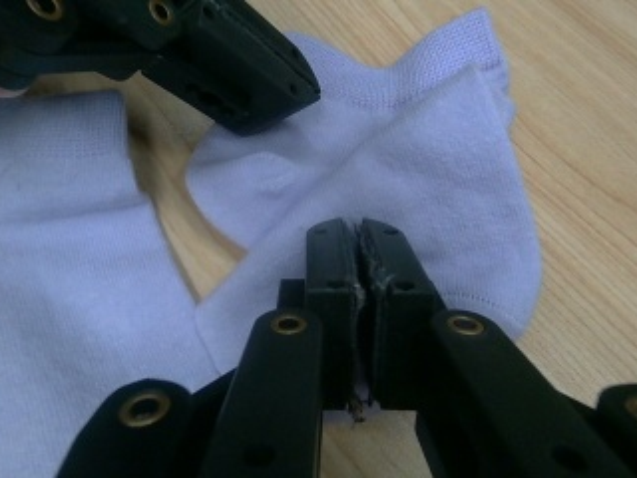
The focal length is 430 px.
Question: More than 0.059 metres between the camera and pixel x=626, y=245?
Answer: yep

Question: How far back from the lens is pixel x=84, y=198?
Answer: around 0.104 metres

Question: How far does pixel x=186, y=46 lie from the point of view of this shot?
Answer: around 0.092 metres

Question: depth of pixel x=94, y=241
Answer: around 0.108 metres

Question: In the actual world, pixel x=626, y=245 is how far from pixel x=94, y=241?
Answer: around 0.151 metres

